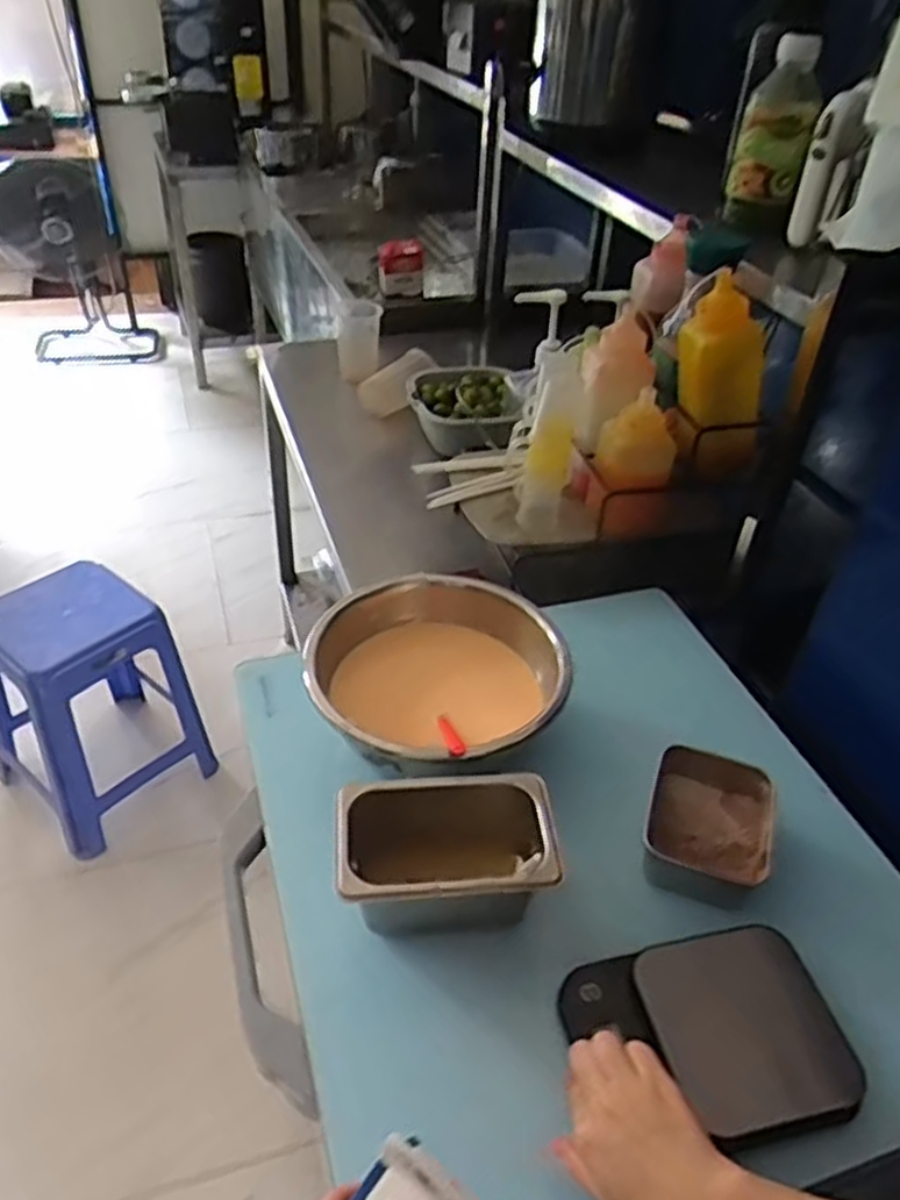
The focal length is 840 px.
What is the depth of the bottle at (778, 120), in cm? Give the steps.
Opposite edges: (806, 33), (745, 229)
True size ≈ 27.7 cm
Apparent size = sqrt((806 - 745)^2 + (229 - 33)^2) = 205 px
Distance = focal length * true size / apparent size = 840 * 27.7 / 205 = 113.5 cm
